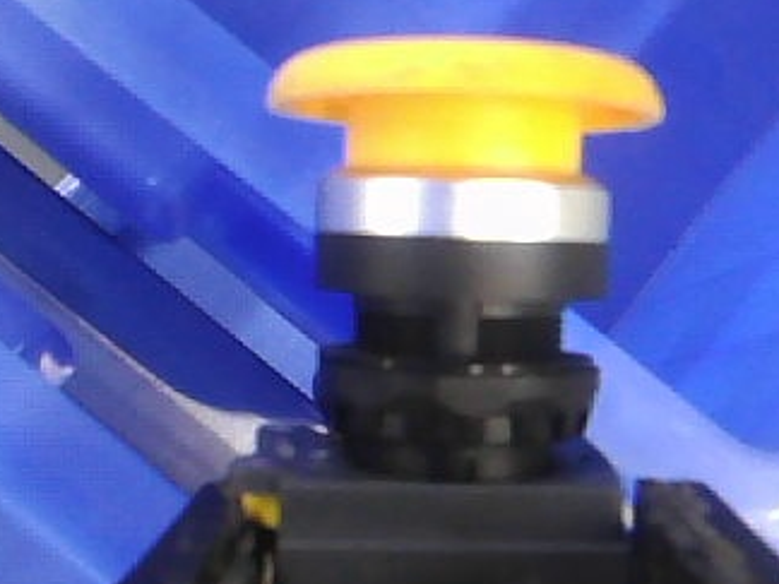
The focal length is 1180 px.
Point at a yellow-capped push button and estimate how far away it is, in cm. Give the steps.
Pixel: (441, 109)
Edge pixels: (270, 102), (661, 111)
Size in pixels = √((661 - 270)² + (111 - 102)²) = 391 px
Real size ≈ 3.8 cm
Distance = focal length · real size / size in pixels = 1180 · 3.8 / 391 = 11.5 cm
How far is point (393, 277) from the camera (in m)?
0.108
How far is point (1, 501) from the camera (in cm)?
14.6
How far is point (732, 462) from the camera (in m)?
0.168
